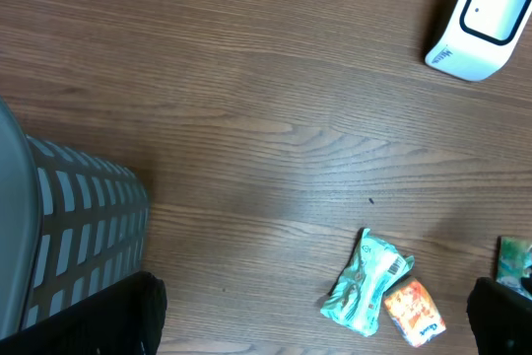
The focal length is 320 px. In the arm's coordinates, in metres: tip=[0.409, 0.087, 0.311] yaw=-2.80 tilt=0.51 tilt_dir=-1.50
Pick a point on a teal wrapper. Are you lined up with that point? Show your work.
Teal wrapper: at (376, 267)
Going straight down, the gripper lands at: (276, 212)
Offset right in the picture ≈ 0.124 m
Offset up in the picture ≈ -0.066 m
Picture right, in the arm's axes = (cos(yaw), sin(yaw)) = (cos(-2.80), sin(-2.80)) = (-0.942, -0.335)
Picture up, in the arm's axes = (-sin(yaw), cos(yaw)) = (0.335, -0.942)
Move = offset right × picture right + offset up × picture up = 0.124 × (-0.942, -0.335) + (-0.066) × (0.335, -0.942) = (-0.139, 0.021) m
Target = tip + move = (0.409, 0.087) + (-0.139, 0.021) = (0.270, 0.108) m
Length of the move = √((-0.139)² + 0.021²) = 0.141 m
Lined up (within 0.02 m)? 0.141 ≥ 0.02, so no
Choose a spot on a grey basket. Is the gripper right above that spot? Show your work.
Grey basket: at (83, 248)
Going straight down, the gripper lands at: (276, 212)
Offset right in the picture ≈ -0.133 m
Offset up in the picture ≈ -0.011 m
Picture right, in the arm's axes = (cos(yaw), sin(yaw)) = (cos(-2.80), sin(-2.80)) = (-0.942, -0.335)
Picture up, in the arm's axes = (-sin(yaw), cos(yaw)) = (0.335, -0.942)
Move = offset right × picture right + offset up × picture up = -0.133 × (-0.942, -0.335) + (-0.011) × (0.335, -0.942) = (0.122, 0.055) m
Target = tip + move = (0.409, 0.087) + (0.122, 0.055) = (0.531, 0.142) m
Length of the move = √(0.122² + 0.055²) = 0.134 m
Lined up (within 0.02 m)? 0.134 ≥ 0.02, so no
